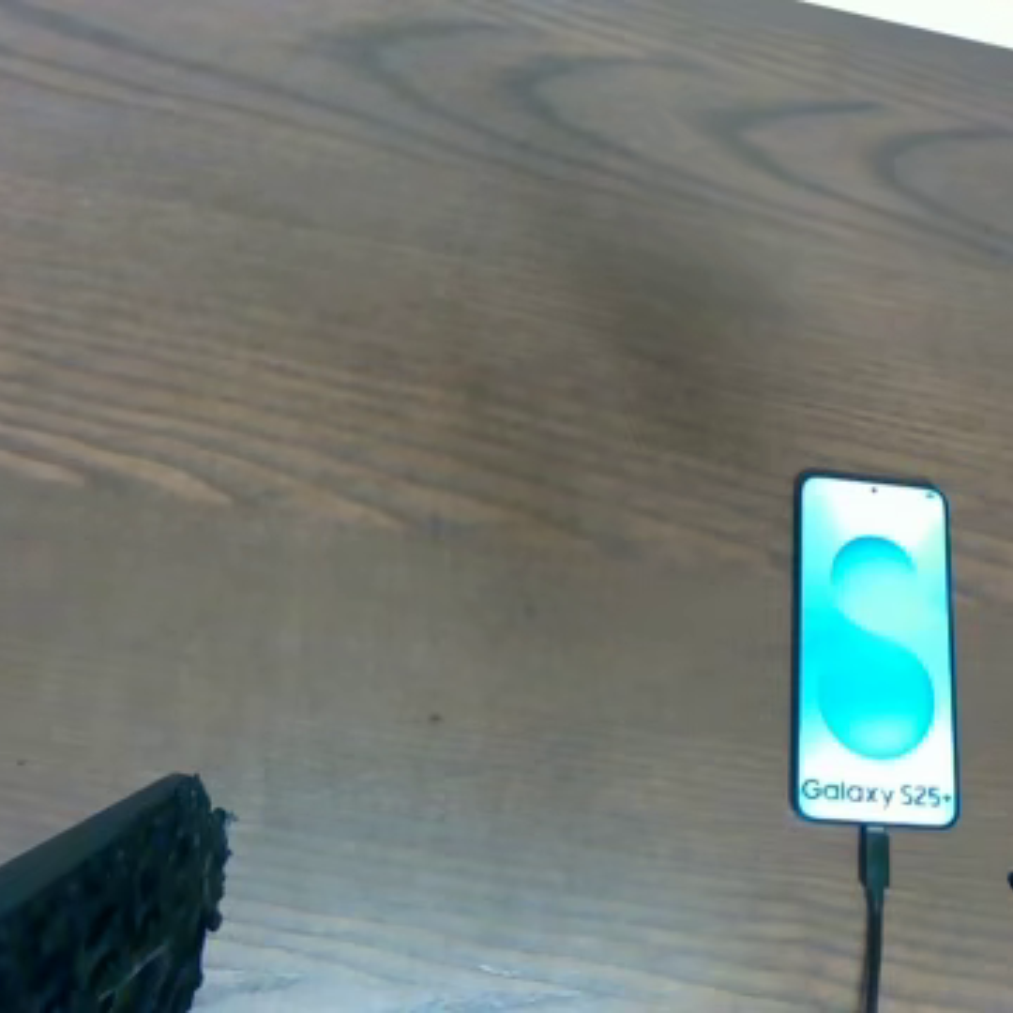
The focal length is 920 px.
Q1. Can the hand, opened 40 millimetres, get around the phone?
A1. no

